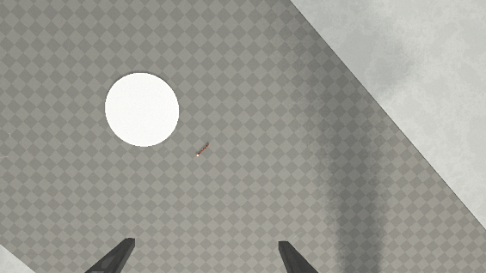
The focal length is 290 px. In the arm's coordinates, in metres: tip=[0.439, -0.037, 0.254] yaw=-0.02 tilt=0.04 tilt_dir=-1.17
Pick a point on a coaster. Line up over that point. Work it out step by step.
Coaster: at (142, 109)
Spot straight below the gripper: (211, 138)
Offset right in the picture ≈ -0.100 m
Offset up in the picture ≈ 0.042 m
Picture right, in the arm's axes = (cos(yaw), sin(yaw)) = (cos(-0.02), sin(-0.02)) = (1.000, -0.020)
Picture up, in the arm's axes = (-sin(yaw), cos(yaw)) = (0.020, 1.000)
Move = offset right × picture right + offset up × picture up = -0.100 × (1.000, -0.020) + 0.042 × (0.020, 1.000) = (-0.099, 0.044) m
Target = tip + move = (0.439, -0.037) + (-0.099, 0.044) = (0.340, 0.007) m
Length of the move = √((-0.099)² + 0.044²) = 0.108 m
Lined up to begin with (within 0.02 m)? 0.108 ≥ 0.02, so no
